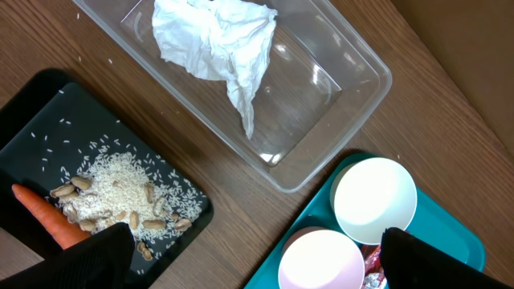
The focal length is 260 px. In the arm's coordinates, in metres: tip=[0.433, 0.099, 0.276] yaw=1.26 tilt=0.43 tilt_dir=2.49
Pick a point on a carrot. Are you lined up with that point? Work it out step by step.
Carrot: at (67, 233)
Where the gripper would land: (227, 158)
Offset right in the image ≈ -0.203 m
Offset up in the image ≈ -0.091 m
Image right, in the arm's axes = (cos(yaw), sin(yaw)) = (cos(1.26), sin(1.26)) = (0.306, 0.952)
Image up, in the arm's axes = (-sin(yaw), cos(yaw)) = (-0.952, 0.306)
Move = offset right × image right + offset up × image up = -0.203 × (0.306, 0.952) + (-0.091) × (-0.952, 0.306) = (0.025, -0.221) m
Target = tip + move = (0.433, 0.099) + (0.025, -0.221) = (0.458, -0.122) m
Length of the move = √(0.025² + (-0.221)²) = 0.222 m
Lined up (within 0.02 m)? 0.222 ≥ 0.02, so no
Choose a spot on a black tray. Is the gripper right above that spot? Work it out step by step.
Black tray: at (52, 99)
Where the gripper would land: (227, 158)
Offset right in the image ≈ -0.227 m
Offset up in the image ≈ 0.077 m
Image right, in the arm's axes = (cos(yaw), sin(yaw)) = (cos(1.26), sin(1.26)) = (0.306, 0.952)
Image up, in the arm's axes = (-sin(yaw), cos(yaw)) = (-0.952, 0.306)
Move = offset right × image right + offset up × image up = -0.227 × (0.306, 0.952) + 0.077 × (-0.952, 0.306) = (-0.143, -0.193) m
Target = tip + move = (0.433, 0.099) + (-0.143, -0.193) = (0.290, -0.094) m
Length of the move = √((-0.143)² + (-0.193)²) = 0.240 m
Lined up (within 0.02 m)? 0.240 ≥ 0.02, so no
